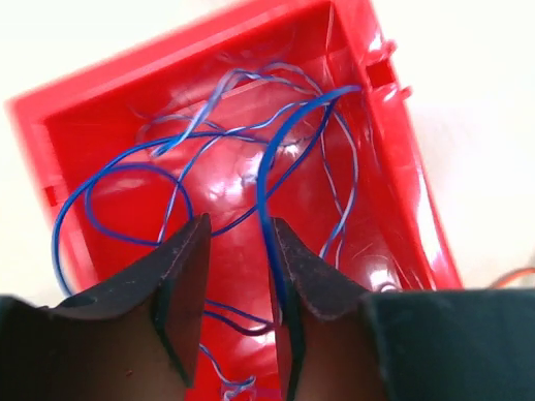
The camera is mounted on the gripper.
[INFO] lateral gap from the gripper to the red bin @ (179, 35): left 1.7 cm
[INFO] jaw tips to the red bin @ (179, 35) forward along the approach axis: 3.2 cm
